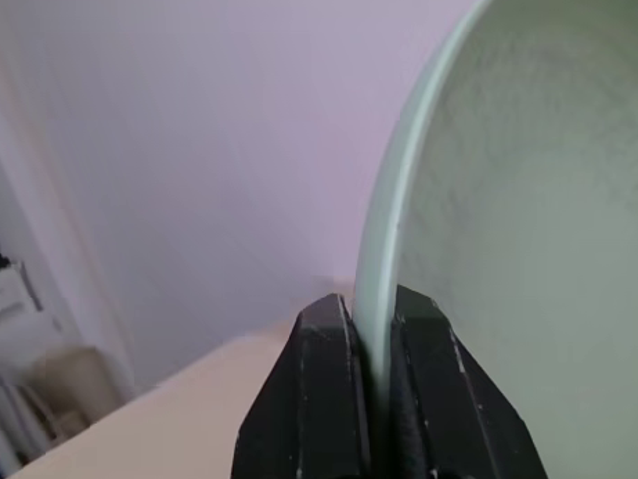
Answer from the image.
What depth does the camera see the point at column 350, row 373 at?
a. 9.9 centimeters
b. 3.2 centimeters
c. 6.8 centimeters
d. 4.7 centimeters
c. 6.8 centimeters
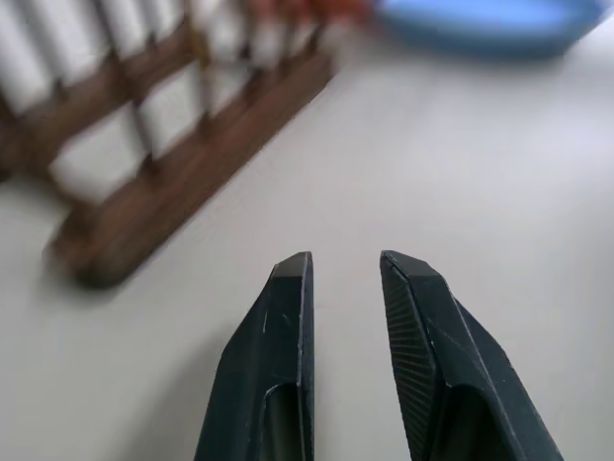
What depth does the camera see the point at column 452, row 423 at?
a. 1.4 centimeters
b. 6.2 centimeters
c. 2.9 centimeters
b. 6.2 centimeters
